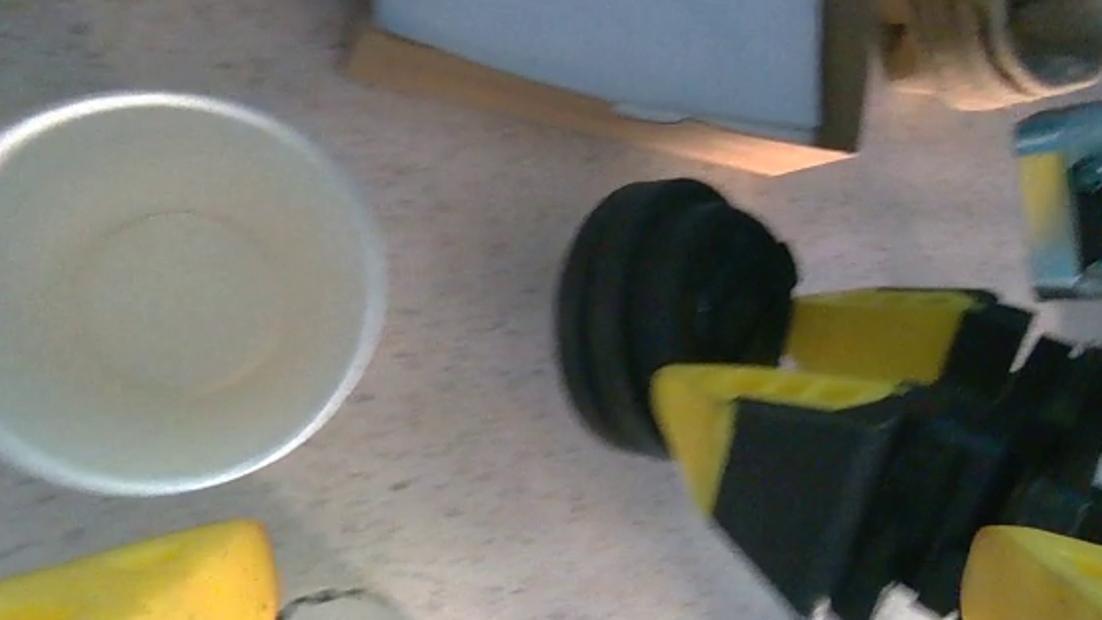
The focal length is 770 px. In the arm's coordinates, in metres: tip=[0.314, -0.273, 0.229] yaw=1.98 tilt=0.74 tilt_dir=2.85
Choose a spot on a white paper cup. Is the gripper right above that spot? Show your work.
White paper cup: pixel (182, 269)
Where the gripper would land: (319, 413)
Gap right in the picture ≈ -0.047 m
Gap up in the picture ≈ 0.051 m
Picture right, in the arm's axes = (cos(yaw), sin(yaw)) = (cos(1.98), sin(1.98)) = (-0.398, 0.917)
Picture up, in the arm's axes = (-sin(yaw), cos(yaw)) = (-0.917, -0.398)
Move = gap right × picture right + gap up × picture up = -0.047 × (-0.398, 0.917) + 0.051 × (-0.917, -0.398) = (-0.028, -0.063) m
New position = tip + move = (0.314, -0.273) + (-0.028, -0.063) = (0.286, -0.336) m
Length of the move = √((-0.028)² + (-0.063)²) = 0.069 m
Lined up (within 0.02 m)? 0.069 ≥ 0.02, so no
